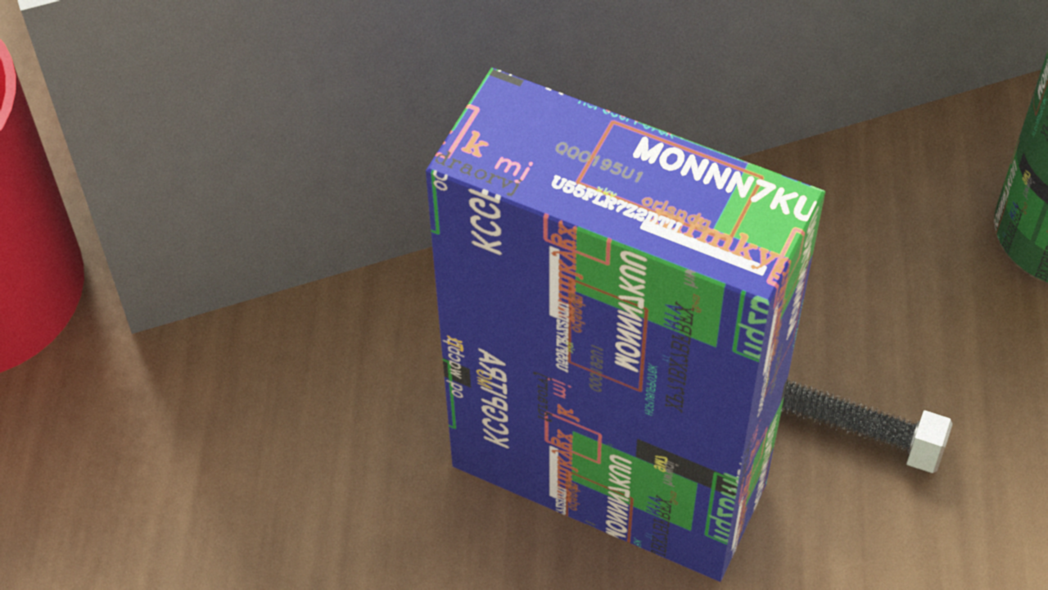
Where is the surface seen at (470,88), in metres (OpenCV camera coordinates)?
(-0.018, -0.068, 0.631)

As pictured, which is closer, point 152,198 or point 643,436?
point 643,436

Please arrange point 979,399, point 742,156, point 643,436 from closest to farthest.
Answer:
1. point 643,436
2. point 979,399
3. point 742,156

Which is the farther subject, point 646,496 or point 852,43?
point 852,43

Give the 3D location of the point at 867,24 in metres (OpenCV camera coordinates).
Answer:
(0.121, -0.095, 0.677)

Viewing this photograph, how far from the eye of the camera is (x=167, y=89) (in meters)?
0.58

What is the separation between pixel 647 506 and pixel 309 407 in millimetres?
129

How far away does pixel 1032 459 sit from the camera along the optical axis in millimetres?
647

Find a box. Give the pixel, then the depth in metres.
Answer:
(615, 316), 0.523 metres

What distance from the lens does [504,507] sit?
25.17 inches

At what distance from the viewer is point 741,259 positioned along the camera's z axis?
0.49 m

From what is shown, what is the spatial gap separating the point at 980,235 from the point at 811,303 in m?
0.07

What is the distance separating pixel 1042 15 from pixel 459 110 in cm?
22.8

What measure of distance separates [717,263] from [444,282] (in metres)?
0.09

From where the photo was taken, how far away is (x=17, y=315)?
65.2 cm

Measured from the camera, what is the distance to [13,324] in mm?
654

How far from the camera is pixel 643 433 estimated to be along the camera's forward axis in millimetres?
567

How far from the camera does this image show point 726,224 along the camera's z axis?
497 millimetres
